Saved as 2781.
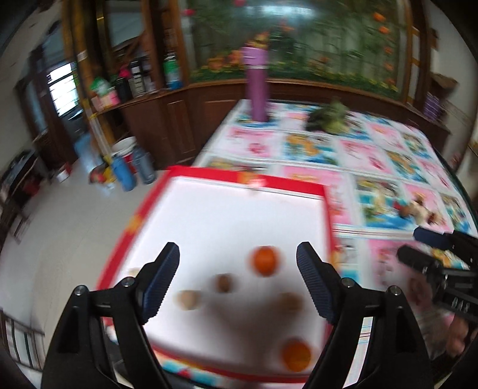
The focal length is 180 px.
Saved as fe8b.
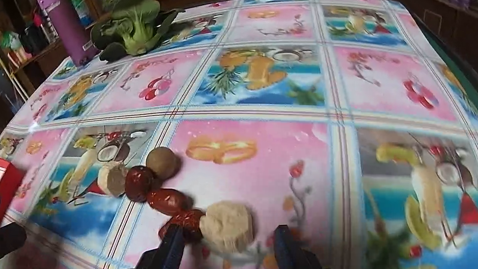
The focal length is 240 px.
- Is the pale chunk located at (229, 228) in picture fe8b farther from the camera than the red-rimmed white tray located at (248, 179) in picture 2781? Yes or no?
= no
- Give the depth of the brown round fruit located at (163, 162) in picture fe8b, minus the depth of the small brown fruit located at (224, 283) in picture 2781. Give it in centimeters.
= -2.6
